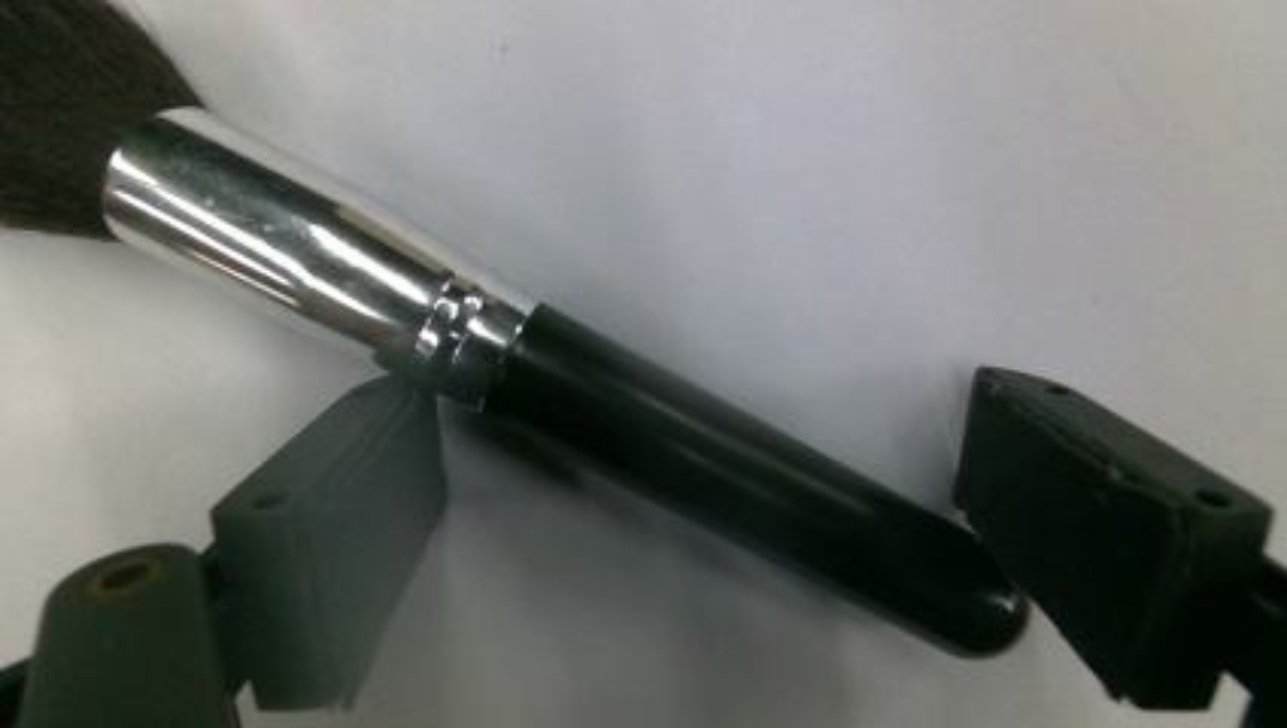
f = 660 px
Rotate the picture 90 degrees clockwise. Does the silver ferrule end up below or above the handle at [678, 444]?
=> Above.
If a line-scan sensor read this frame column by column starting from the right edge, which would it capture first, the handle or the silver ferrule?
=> The handle.
